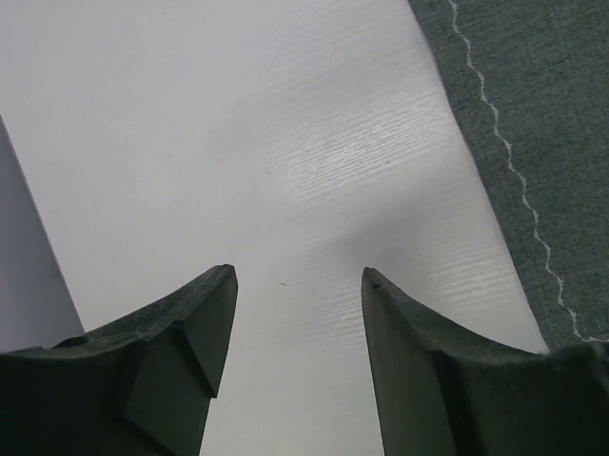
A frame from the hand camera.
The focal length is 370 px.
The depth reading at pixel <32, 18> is 29.2 cm.
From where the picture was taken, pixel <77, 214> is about 30.8 cm away.
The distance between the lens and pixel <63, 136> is 30.1 cm.
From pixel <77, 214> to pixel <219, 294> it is 25.0 cm.
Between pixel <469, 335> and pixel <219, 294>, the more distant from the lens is pixel <219, 294>.
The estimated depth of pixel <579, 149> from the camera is 21.6 cm.
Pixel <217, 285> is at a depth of 12.1 cm.
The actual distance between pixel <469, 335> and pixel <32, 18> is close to 38.2 cm.
